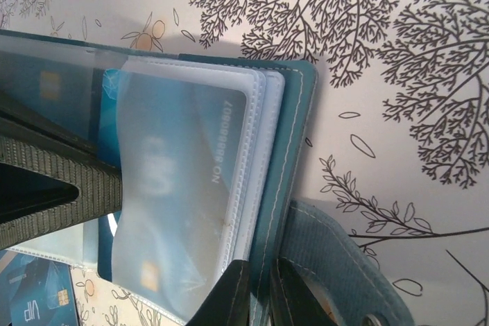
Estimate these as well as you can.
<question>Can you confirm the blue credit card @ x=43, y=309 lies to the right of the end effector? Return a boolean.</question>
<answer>false</answer>
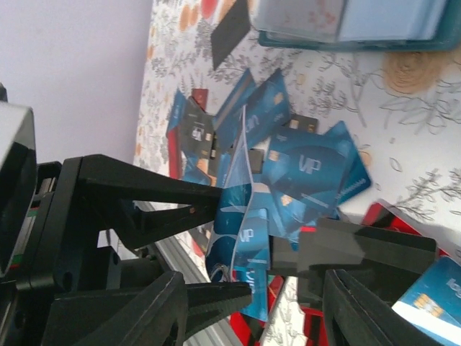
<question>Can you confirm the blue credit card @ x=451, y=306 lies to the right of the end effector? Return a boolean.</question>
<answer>true</answer>
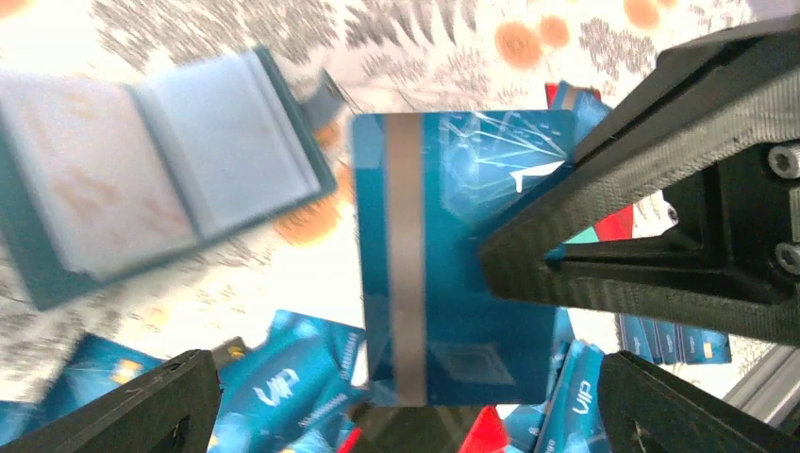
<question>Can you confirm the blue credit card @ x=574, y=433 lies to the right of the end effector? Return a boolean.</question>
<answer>true</answer>
